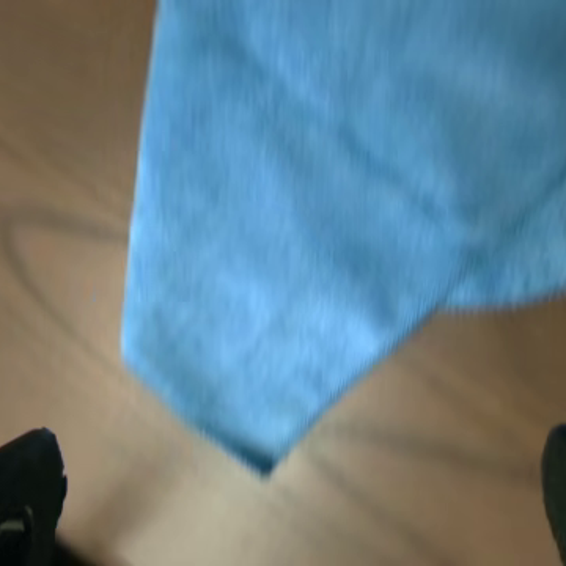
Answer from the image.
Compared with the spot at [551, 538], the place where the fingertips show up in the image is higher.
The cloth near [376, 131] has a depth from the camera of 18.8 cm.
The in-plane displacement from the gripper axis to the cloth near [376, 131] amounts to 3.0 cm right and 4.3 cm up.
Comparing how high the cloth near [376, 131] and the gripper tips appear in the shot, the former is higher.
